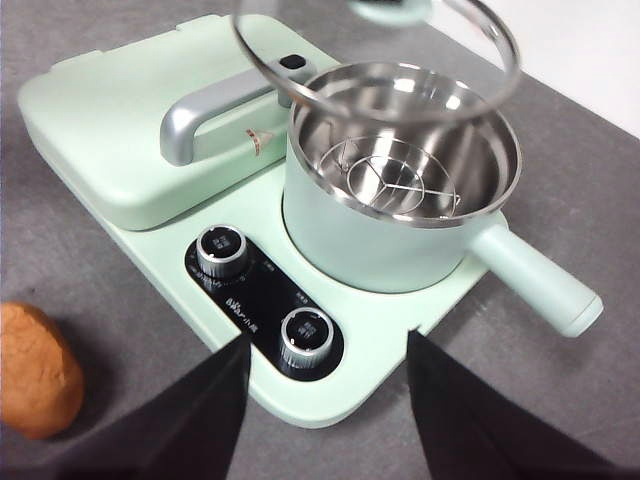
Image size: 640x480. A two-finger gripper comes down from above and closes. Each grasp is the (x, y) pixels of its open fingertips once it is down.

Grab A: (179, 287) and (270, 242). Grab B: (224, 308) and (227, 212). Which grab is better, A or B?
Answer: B

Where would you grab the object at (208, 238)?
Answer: [[185, 265], [256, 248]]

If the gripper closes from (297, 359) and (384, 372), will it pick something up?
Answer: No

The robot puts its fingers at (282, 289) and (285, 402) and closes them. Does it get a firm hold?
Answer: No

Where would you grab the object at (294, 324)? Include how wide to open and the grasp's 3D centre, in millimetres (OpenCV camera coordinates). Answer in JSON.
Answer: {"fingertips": [[264, 329], [347, 353]], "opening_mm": 55, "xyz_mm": [-14, 66, 289]}

